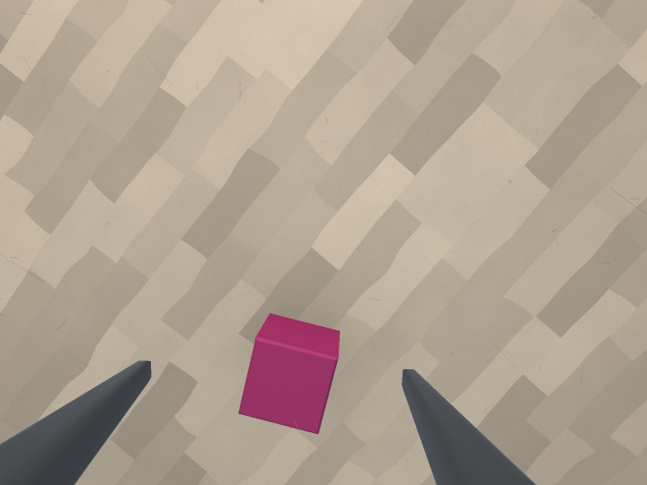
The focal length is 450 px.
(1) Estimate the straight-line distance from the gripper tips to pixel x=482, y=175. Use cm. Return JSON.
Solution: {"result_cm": 10.2}
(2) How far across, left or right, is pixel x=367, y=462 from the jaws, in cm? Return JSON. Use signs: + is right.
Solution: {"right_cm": 3.3}
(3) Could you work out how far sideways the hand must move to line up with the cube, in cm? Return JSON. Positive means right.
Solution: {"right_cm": 0.3}
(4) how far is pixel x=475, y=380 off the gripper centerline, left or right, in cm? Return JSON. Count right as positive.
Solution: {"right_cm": 7.5}
